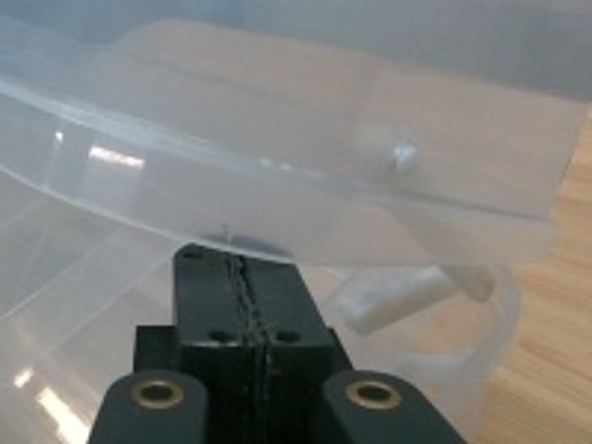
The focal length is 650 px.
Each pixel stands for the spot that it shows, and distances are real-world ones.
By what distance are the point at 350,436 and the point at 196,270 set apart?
0.162ft

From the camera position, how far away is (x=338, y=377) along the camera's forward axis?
7.7cm

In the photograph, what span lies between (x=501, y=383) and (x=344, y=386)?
0.262 metres

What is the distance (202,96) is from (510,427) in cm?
24.8

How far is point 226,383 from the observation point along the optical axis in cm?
8.1

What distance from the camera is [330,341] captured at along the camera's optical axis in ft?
0.275

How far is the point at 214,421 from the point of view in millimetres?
81

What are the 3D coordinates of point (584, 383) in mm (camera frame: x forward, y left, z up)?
(314, -127, -73)

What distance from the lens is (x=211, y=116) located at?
4.02 inches

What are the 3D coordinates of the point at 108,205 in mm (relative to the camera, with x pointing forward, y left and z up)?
(100, 30, 3)

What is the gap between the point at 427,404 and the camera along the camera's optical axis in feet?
0.241

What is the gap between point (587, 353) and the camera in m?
0.327

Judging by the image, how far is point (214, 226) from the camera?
9.9 centimetres

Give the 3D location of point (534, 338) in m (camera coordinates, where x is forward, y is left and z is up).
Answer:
(0.336, -0.113, -0.057)

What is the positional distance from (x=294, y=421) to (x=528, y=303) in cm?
29.6

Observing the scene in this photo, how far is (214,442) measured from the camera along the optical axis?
81mm
